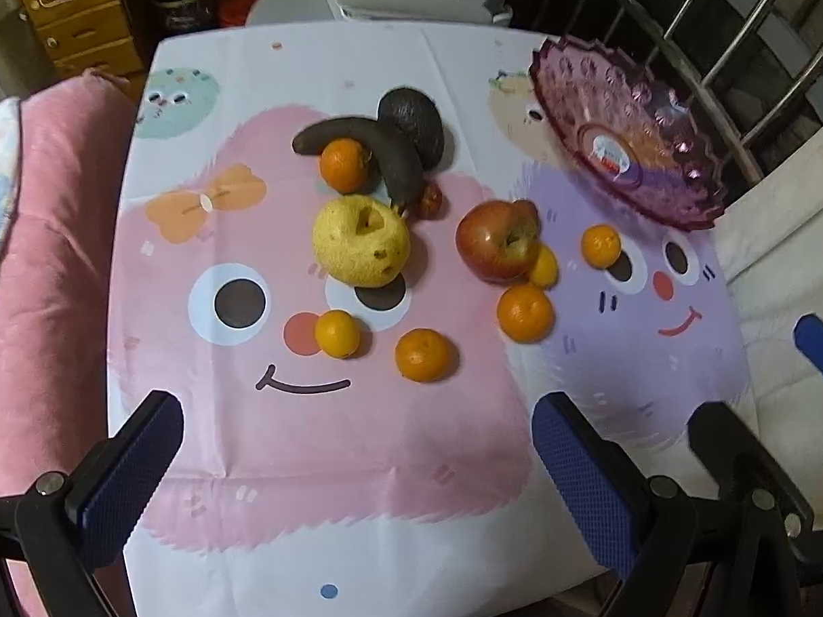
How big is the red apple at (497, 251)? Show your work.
True size ≈ 6.3 cm
Opposite edges: (497, 200), (497, 281)
Size in pixels = 281 - 200 = 81 px
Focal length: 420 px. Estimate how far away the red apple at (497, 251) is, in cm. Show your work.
Distance = focal length · true size / size in pixels = 420 · 6.3 / 81 = 32.7 cm
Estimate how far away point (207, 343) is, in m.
0.309
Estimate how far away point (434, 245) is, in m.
0.352
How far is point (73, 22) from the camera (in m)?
0.912
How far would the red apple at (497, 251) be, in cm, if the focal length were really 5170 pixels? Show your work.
Distance = focal length · true size / size in pixels = 5170 · 6.3 / 81 = 402.1 cm
